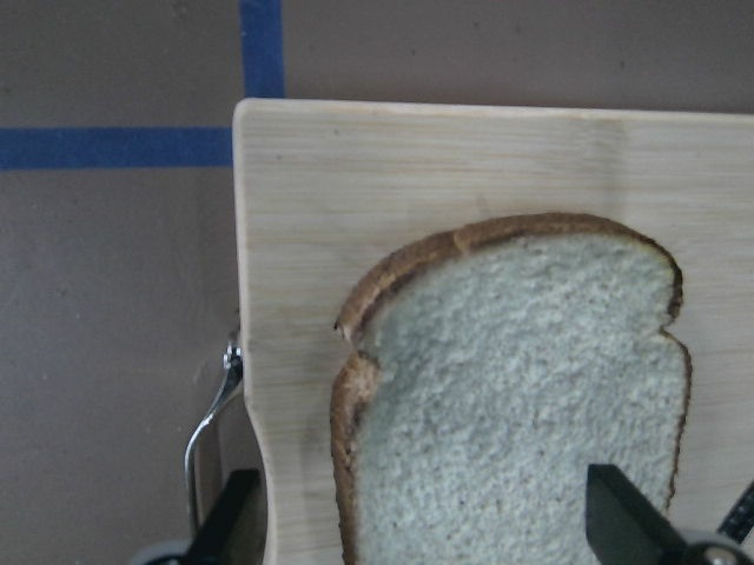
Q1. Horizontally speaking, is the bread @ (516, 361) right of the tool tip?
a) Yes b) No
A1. a)

